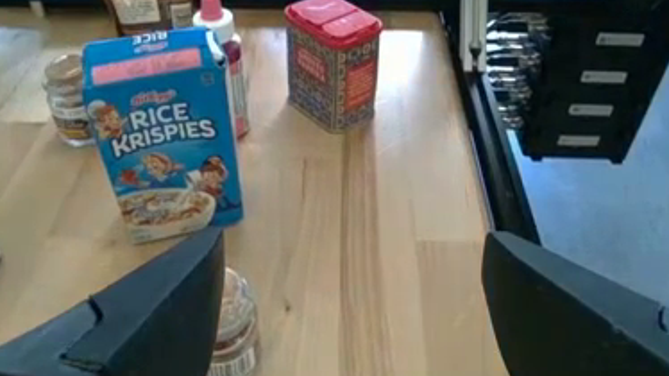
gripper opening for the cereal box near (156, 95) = 7 cm
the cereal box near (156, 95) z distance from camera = 30 cm
